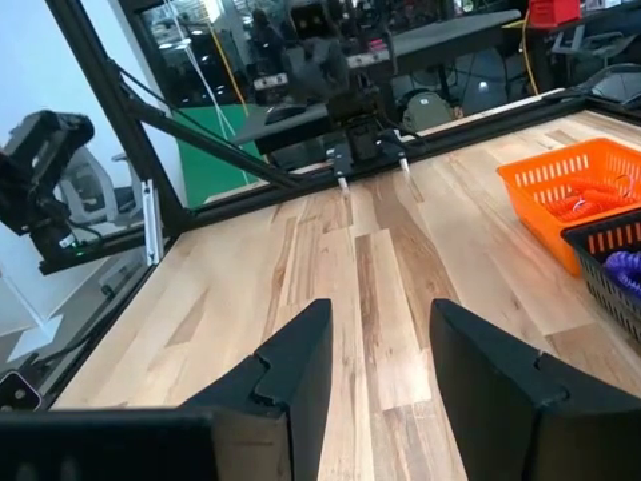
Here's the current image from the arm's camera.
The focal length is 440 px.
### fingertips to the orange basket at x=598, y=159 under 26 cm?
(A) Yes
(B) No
(B) No

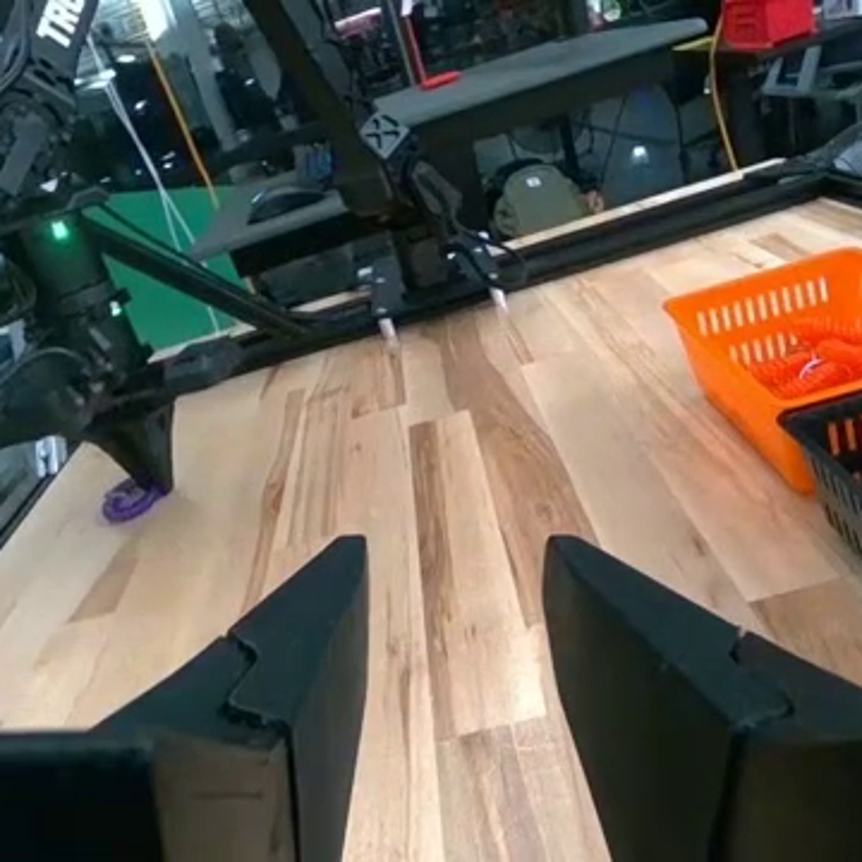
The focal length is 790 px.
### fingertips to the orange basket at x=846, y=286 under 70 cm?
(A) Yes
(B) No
(A) Yes

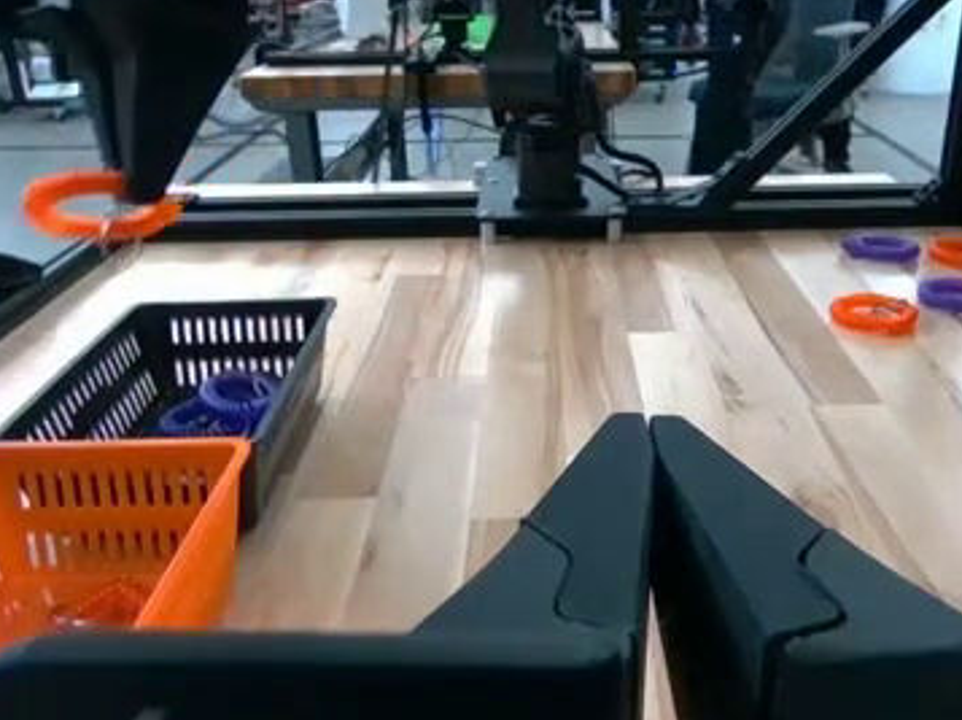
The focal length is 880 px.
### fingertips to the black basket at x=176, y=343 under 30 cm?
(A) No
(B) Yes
(A) No

